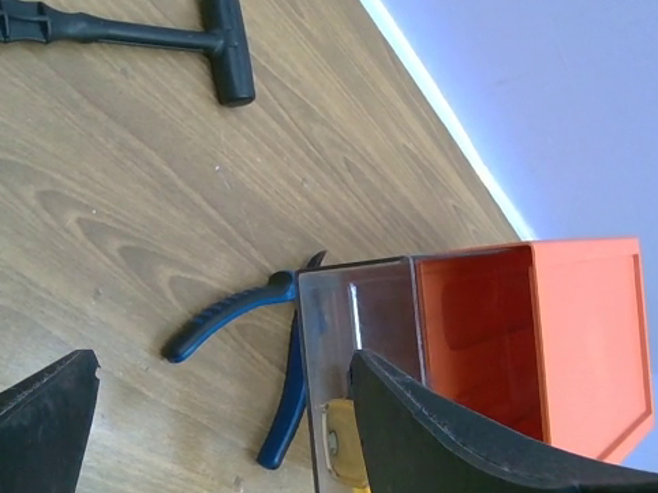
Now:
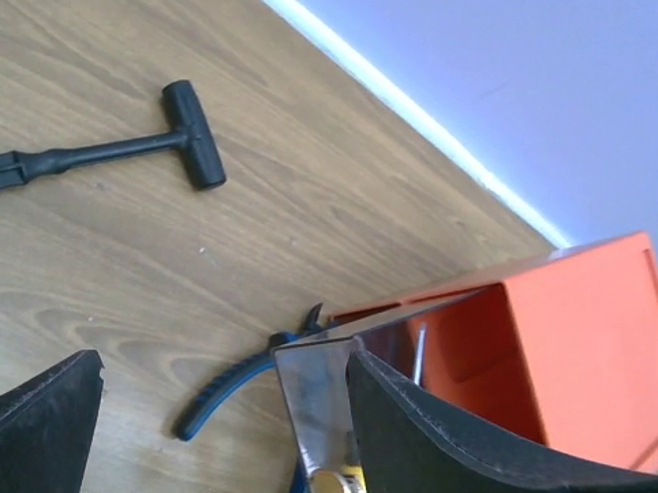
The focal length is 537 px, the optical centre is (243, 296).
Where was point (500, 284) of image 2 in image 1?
[526, 246]
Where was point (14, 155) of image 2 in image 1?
[40, 6]
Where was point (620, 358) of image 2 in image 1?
[604, 350]
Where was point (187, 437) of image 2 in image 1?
[179, 359]
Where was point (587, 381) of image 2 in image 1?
[579, 363]
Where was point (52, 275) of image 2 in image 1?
[60, 153]
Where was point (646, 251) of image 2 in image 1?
[635, 256]
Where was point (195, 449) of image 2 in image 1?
[181, 375]
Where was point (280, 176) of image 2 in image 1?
[302, 114]
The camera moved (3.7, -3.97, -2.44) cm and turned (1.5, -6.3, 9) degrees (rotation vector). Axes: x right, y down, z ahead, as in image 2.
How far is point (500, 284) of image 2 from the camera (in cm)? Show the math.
In image 1: (526, 246)
Lens distortion: small
Corrected for the turn = (526, 246) rotated by (-1.5, 6.3, -9) degrees = (594, 206)
Parallax in x = 594 - 500 = 94 px
Pixels from centre = 594 - 243 = 351 px
Depth = (focal length · move right - pixels from centre · move ahead) / parallax = (537 · 3.7 - 351 · (-2.44)) / 94 = (1986.9 - (-856.44)) / 94 = 2843.34 / 94 = 30.2 cm
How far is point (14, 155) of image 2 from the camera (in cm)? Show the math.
In image 1: (40, 6)
Lens distortion: small
Corrected for the turn = (40, 6) rotated by (-1.5, 6.3, -9) degrees = (68, 63)
Parallax in y = 63 - 155 = -92 px
Pixels from centre = 63 - 296 = -233 px
Depth = (focal length · move down - pixels from centre · move ahead) / parallax = (537 · (-3.97) - (-233) · (-2.44)) / (-92) = (-2131.89 - 568.52) / (-92) = -2700.41 / (-92) = 29.4 cm
